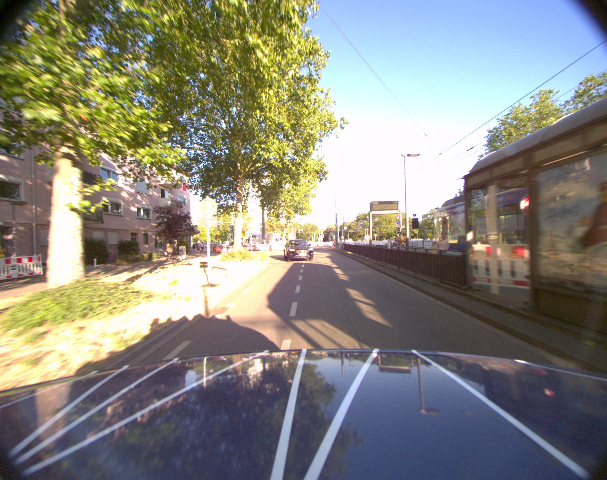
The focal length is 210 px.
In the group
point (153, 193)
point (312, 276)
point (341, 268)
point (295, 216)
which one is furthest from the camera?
point (295, 216)

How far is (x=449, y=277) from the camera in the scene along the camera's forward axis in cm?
537

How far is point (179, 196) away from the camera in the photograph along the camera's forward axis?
29.7m

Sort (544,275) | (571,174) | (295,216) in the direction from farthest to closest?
(295,216) → (544,275) → (571,174)

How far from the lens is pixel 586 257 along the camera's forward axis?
265cm

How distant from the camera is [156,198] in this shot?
25.2 meters

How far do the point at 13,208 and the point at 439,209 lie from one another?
24.7m

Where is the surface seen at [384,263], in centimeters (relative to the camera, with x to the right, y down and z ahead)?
(382, 102, 1021)

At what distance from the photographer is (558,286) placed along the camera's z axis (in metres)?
2.95

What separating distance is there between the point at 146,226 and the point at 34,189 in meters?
9.72

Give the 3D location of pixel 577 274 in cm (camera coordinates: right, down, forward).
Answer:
(353, 41, 275)

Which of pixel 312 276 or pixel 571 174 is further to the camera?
pixel 312 276

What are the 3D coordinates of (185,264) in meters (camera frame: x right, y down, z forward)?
(-8.46, 1.57, 15.09)

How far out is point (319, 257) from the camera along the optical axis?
60.7ft

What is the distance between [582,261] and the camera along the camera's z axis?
2.70 metres

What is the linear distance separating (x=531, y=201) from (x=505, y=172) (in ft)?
2.64

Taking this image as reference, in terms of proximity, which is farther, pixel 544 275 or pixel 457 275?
pixel 457 275

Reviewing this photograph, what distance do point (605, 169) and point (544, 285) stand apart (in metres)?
1.64

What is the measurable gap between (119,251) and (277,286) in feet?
62.1

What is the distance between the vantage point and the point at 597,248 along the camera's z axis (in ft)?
8.38

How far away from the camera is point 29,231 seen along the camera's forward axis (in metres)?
13.8

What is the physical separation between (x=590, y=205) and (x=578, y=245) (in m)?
0.52

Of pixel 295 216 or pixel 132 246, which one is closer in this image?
pixel 132 246
